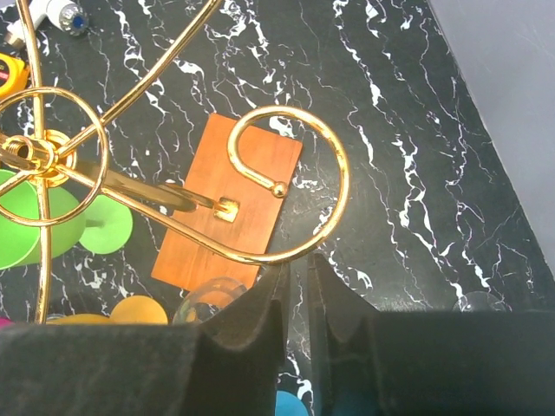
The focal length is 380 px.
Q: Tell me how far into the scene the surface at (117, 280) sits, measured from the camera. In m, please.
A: 0.482 m.
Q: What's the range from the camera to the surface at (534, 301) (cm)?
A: 43.5 cm.
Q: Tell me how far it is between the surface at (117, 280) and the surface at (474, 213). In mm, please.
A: 453 mm.
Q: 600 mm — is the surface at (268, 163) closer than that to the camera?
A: Yes.
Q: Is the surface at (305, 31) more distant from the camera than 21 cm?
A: Yes.
